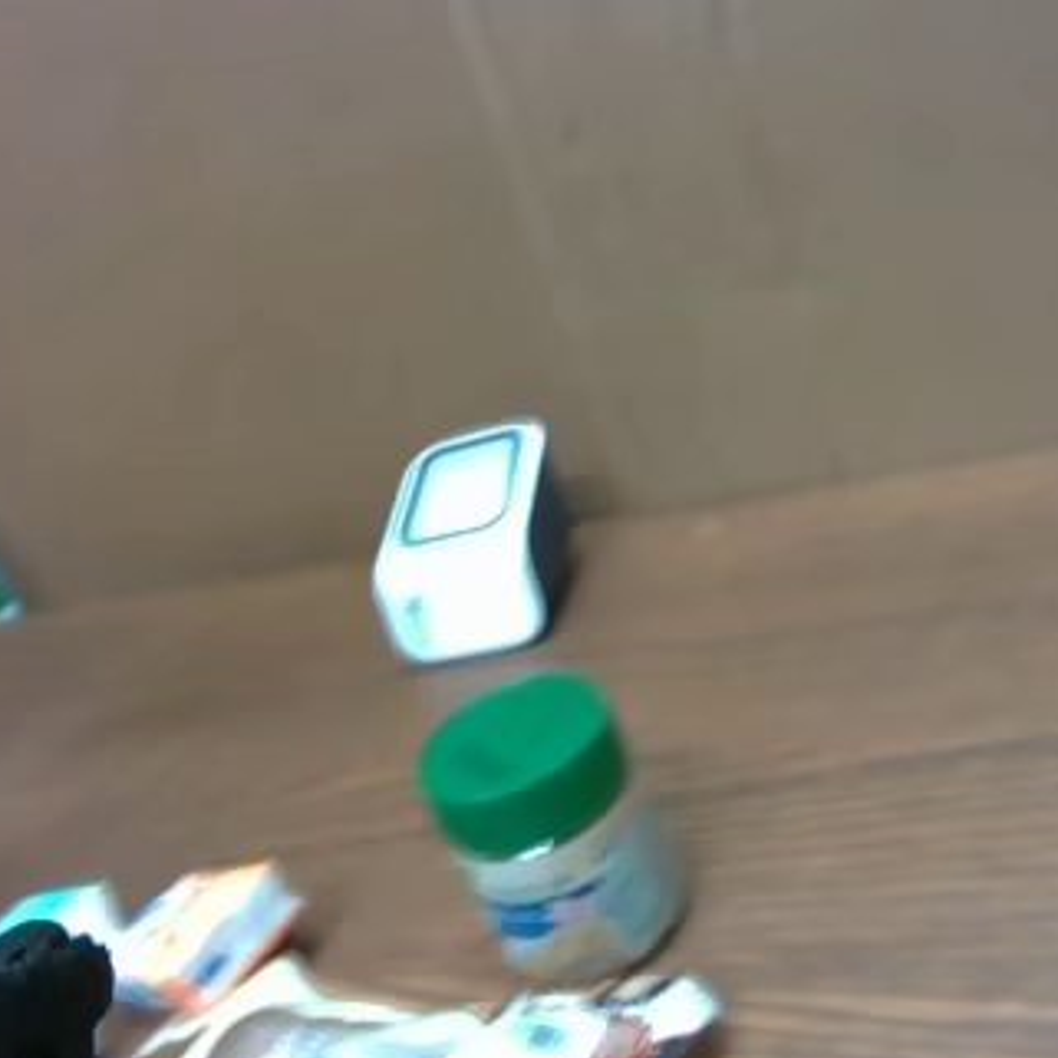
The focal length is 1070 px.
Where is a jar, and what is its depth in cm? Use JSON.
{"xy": [545, 819], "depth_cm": 31.8}
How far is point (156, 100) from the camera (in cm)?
67.1
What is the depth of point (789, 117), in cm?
55.0
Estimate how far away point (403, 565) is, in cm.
58.4
